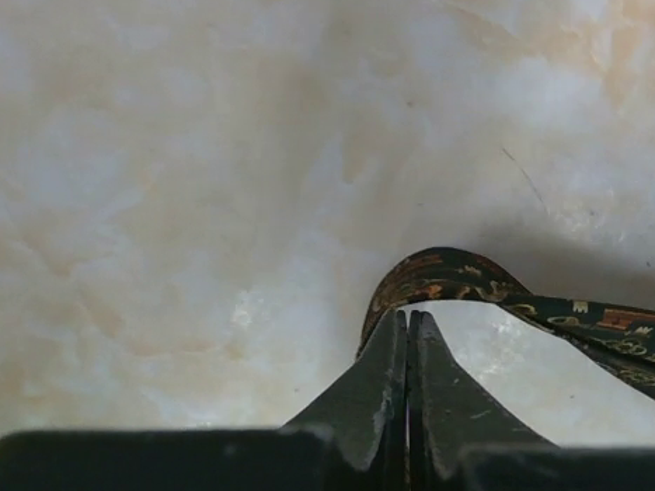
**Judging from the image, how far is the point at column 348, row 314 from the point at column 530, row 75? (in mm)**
87 millimeters.

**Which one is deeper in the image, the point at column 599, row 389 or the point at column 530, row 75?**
The point at column 599, row 389.

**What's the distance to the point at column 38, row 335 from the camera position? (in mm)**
193 millimeters.

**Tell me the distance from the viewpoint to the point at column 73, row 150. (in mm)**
176 millimeters.

